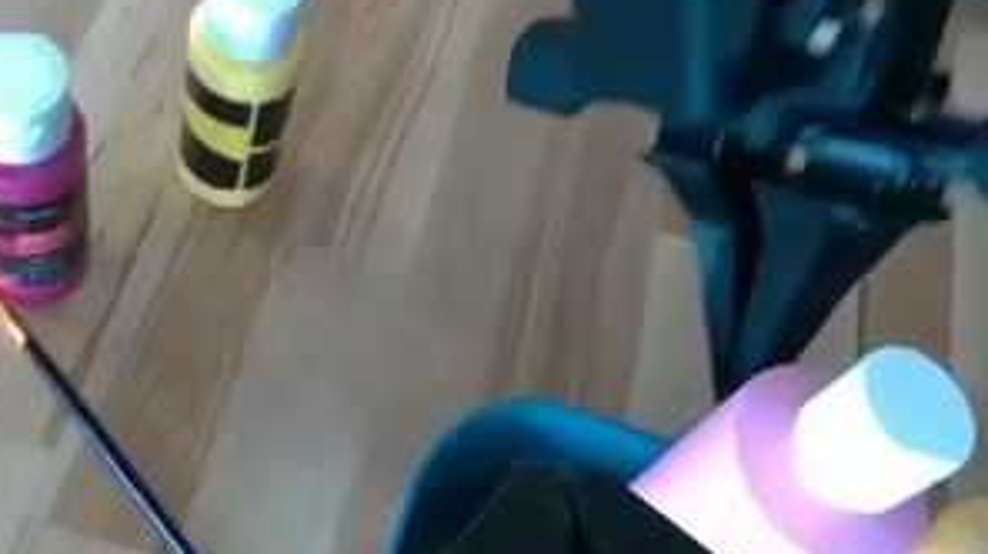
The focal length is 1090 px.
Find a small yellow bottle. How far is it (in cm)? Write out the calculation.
Location: (245, 21)
Opposite edges: (188, 66), (297, 77)
Apparent span = √((297 − 188)² + (77 − 66)²) = 110 px
True span ≈ 3.2 cm
Distance from the camera = focal length × true span ÷ apparent span = 1090 × 3.2 ÷ 110 = 31.7 cm
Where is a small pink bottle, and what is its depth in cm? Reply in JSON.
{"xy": [15, 111], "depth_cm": 25.9}
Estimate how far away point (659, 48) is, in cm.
24.8
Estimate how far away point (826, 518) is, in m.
0.207
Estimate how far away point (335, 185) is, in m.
0.389
